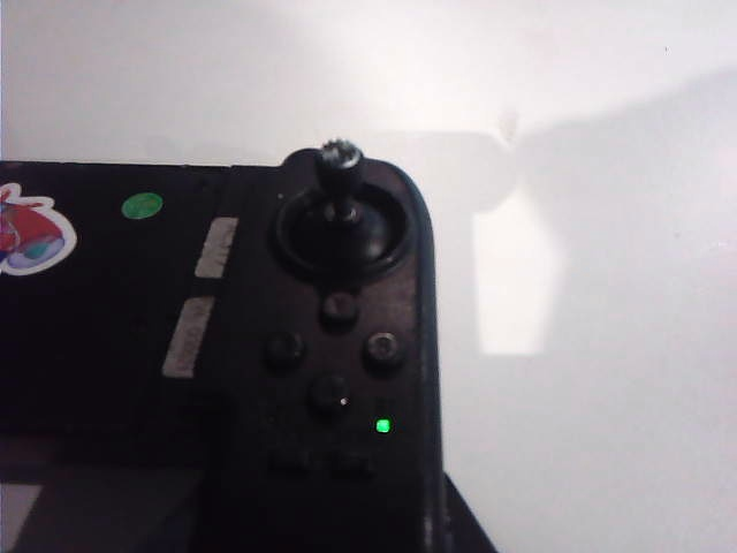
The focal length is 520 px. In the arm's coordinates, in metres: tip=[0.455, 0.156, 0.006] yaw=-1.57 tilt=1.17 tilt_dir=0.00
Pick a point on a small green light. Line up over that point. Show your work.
Small green light: at (382, 427)
Going straight down, the gripper lands at: (326, 478)
Offset right in the picture ≈ 0.010 m
Offset up in the picture ≈ 0.002 m
Picture right, in the arm's axes = (cos(yaw), sin(yaw)) = (cos(-1.57), sin(-1.57)) = (0.001, -1.000)
Picture up, in the arm's axes = (-sin(yaw), cos(yaw)) = (1.000, 0.001)
Move = offset right × picture right + offset up × picture up = 0.010 × (0.001, -1.000) + 0.002 × (1.000, 0.001) = (0.002, -0.010) m
Target = tip + move = (0.455, 0.156) + (0.002, -0.010) = (0.457, 0.146) m
Distance to move = √(0.002² + (-0.010)²) = 0.010 m
Lined up before the move (within 0.02 m)? 0.010 < 0.02, so yes
